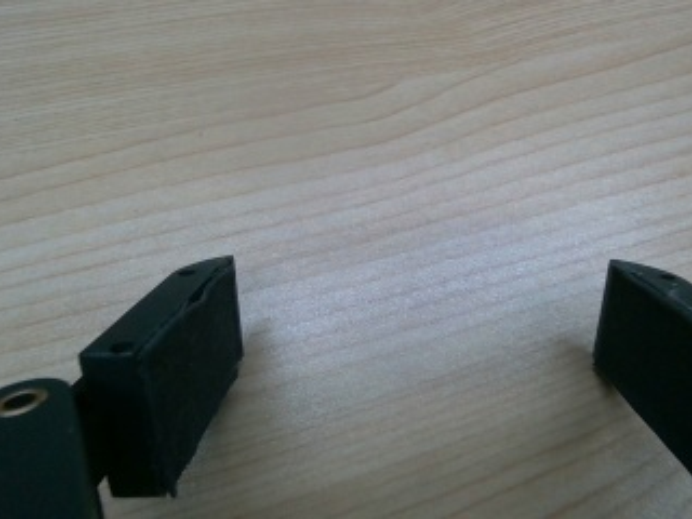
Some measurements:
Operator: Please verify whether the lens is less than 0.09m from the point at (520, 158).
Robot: No
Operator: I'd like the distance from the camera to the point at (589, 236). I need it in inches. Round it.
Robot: Depth: 5in.
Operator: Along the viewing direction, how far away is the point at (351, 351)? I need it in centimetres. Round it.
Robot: Close to 10cm.
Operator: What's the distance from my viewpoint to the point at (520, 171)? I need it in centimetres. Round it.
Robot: I'd estimate 13cm.
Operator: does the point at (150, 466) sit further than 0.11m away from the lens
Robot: No
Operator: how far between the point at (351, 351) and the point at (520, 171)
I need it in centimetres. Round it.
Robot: roughly 7cm
